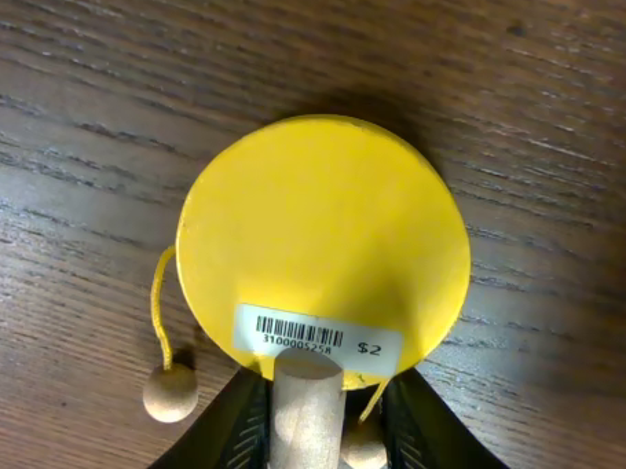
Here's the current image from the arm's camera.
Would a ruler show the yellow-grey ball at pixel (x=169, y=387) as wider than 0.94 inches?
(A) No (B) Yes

(A)

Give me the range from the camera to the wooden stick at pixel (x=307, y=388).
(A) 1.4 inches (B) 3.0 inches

(B)

